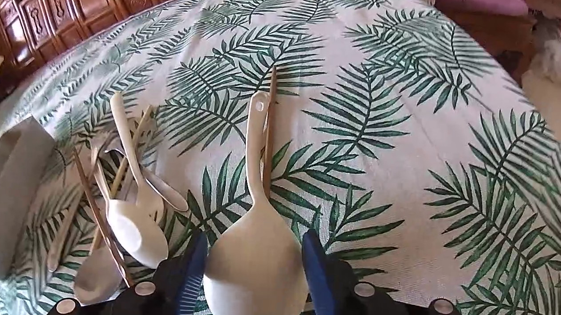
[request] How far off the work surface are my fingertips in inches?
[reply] 0.8 in
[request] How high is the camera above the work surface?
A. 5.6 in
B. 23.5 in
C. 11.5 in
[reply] A.
